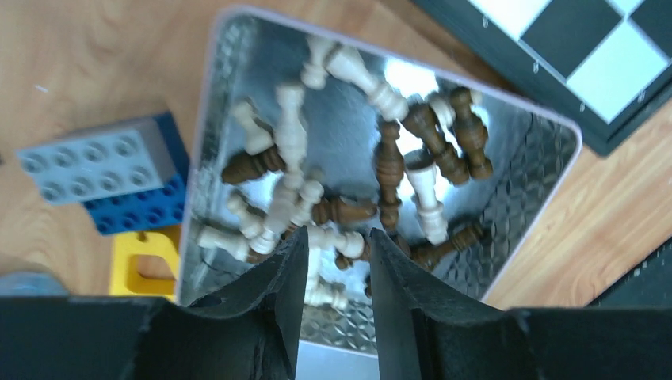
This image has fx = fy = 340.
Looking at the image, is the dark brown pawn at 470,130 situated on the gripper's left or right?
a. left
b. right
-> b
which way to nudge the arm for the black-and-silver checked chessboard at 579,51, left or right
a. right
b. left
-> a
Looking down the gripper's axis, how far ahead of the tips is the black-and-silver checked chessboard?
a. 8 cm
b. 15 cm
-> a
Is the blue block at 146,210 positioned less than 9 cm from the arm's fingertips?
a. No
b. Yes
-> a
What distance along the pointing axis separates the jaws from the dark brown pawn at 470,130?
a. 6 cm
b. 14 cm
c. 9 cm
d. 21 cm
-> a
